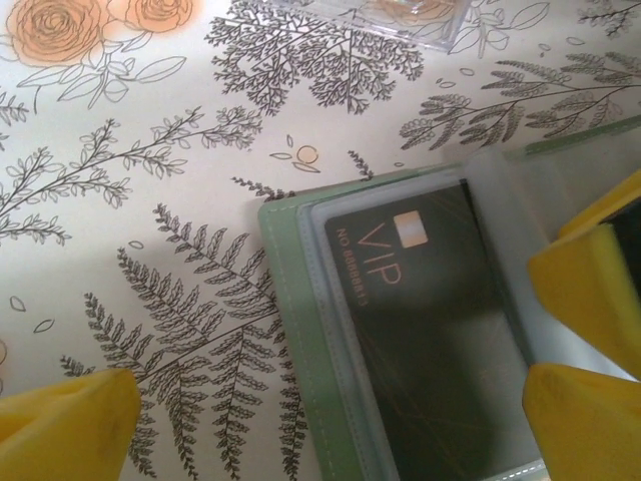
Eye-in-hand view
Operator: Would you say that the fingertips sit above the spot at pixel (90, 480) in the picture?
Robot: yes
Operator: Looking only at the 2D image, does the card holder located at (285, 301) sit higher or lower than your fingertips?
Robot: higher
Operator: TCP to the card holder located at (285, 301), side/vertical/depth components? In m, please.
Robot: left by 0.014 / up by 0.000 / forward by 0.034
